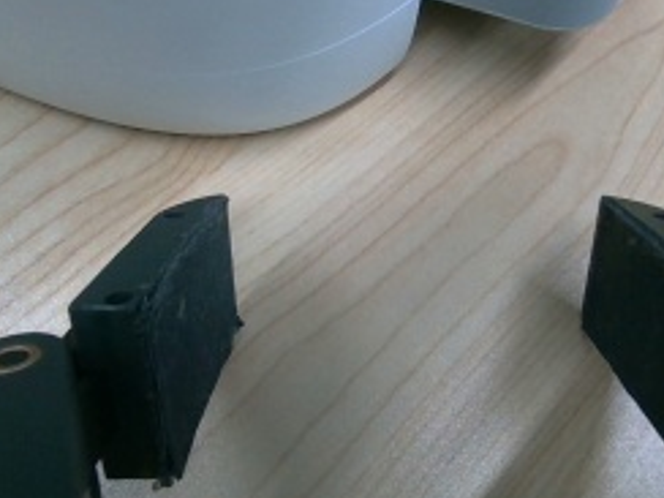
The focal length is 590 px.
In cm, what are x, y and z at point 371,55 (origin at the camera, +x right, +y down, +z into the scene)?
(0.8, -3.7, 11.3)

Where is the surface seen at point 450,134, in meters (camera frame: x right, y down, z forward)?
(0.025, -0.024, 0.123)

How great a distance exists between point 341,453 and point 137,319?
0.148 ft

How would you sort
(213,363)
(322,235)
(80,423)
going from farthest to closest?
(322,235) → (213,363) → (80,423)

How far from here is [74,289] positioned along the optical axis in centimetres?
11.2

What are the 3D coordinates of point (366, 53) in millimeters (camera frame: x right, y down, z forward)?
(7, -37, 111)

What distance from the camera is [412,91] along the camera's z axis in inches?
5.07

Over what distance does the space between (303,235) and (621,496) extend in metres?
0.07

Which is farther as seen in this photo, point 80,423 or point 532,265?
point 532,265

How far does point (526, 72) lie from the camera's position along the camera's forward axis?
130 mm

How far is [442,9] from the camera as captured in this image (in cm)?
13.9

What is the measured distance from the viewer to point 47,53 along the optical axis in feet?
0.37

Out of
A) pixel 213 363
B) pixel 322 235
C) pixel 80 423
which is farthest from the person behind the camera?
pixel 322 235

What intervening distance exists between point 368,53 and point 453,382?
0.06m

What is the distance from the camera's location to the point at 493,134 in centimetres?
12.2

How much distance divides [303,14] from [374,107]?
33 millimetres

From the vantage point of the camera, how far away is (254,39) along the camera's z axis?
0.329 ft

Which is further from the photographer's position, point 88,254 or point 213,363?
point 88,254

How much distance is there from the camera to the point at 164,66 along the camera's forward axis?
0.11 metres

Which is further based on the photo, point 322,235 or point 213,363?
point 322,235

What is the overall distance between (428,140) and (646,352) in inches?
2.49

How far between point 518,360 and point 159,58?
8.1 cm

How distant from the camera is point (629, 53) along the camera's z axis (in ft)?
0.43
